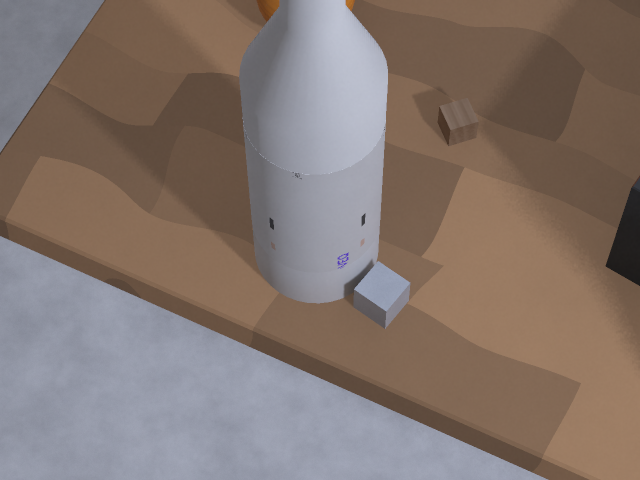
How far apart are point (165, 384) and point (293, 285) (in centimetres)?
95.3

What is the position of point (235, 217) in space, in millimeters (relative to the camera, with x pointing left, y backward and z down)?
(52, -974, -14)

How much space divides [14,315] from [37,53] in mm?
387

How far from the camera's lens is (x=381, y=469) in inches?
71.04

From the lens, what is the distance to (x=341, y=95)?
2.528 feet

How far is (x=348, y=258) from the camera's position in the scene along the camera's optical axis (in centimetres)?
90.5

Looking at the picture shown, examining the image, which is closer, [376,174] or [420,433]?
[376,174]

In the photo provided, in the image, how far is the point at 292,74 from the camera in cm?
76.2

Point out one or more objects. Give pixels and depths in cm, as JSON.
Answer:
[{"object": "cube", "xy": [381, 294], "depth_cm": 92.1}]

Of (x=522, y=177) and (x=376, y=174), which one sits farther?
(x=522, y=177)

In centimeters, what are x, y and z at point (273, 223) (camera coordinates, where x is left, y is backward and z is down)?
(2.6, -87.5, -0.9)

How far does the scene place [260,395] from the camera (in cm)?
184.9

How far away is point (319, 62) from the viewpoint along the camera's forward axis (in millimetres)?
755

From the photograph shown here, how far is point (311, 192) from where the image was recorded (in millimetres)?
830

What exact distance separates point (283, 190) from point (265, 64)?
0.09m

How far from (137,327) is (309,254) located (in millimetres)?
1029

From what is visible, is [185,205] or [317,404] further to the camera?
[317,404]

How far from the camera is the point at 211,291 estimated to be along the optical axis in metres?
0.95
